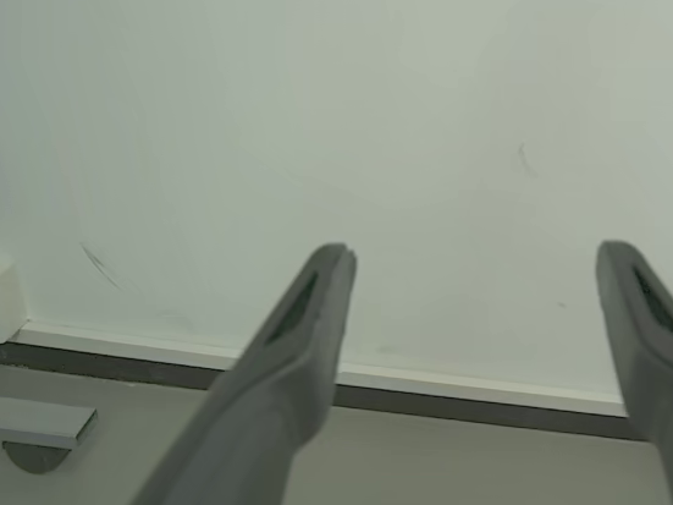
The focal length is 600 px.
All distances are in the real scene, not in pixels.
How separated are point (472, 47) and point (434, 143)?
10.3 centimetres

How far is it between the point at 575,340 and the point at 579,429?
0.14 metres

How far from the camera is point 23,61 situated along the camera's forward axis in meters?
0.64

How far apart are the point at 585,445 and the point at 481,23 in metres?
0.54

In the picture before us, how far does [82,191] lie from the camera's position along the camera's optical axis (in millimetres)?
706

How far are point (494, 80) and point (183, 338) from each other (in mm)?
488

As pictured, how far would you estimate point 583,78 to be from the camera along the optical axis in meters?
0.52

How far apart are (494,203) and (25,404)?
0.54 meters

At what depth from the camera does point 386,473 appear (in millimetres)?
711

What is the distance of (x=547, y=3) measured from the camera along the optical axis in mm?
498

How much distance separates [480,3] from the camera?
0.51m

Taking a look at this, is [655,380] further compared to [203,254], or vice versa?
[203,254]

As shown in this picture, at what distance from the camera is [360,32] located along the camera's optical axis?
0.55 metres

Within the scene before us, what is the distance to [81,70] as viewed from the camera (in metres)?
0.63

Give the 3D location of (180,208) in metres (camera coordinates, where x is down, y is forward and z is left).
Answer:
(-0.050, 0.691, 0.165)

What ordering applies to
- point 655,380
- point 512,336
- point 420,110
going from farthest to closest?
point 512,336 → point 420,110 → point 655,380

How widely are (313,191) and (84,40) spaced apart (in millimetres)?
259

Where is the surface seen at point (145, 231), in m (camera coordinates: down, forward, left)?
(-0.025, 0.716, 0.207)

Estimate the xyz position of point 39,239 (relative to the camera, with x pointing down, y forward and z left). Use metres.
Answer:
(-0.018, 0.751, 0.331)

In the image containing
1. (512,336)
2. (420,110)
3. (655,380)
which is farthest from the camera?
(512,336)

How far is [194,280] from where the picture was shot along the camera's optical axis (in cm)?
73.7

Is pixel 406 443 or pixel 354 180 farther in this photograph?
pixel 406 443
